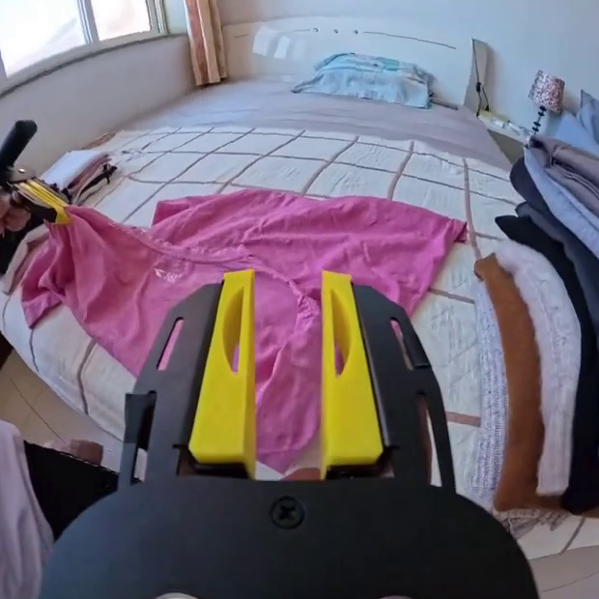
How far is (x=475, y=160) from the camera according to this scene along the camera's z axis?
0.69 meters

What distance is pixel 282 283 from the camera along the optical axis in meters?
0.34

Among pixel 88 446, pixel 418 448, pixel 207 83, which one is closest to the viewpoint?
pixel 418 448

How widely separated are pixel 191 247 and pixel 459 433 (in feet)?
1.44

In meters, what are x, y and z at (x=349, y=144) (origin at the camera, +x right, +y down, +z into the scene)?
(0.148, -0.459, 0.722)

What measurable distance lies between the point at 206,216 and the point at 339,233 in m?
0.23

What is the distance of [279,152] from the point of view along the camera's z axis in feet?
2.25

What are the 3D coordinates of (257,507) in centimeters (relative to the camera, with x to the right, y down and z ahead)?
(-0.8, 4.1, 4.3)

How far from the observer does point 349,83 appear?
1.24m

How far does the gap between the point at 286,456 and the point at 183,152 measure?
86.1cm

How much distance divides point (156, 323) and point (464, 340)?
15.89 inches

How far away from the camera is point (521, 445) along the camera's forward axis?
16.5cm

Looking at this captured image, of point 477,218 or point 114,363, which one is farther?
point 477,218

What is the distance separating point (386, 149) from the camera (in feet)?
2.31

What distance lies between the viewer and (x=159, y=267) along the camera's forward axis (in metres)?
0.37

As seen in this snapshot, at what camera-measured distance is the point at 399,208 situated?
0.45m

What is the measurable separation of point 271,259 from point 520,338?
33.2 centimetres

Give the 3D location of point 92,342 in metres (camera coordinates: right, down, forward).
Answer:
(-0.301, 0.060, 0.321)

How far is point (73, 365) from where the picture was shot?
1.013 feet

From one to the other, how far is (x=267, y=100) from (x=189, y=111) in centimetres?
39.6

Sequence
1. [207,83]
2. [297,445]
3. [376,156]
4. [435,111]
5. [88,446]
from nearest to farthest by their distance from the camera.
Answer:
[297,445] < [88,446] < [376,156] < [435,111] < [207,83]

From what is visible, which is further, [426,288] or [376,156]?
[376,156]

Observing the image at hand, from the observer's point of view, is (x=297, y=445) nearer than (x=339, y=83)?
Yes
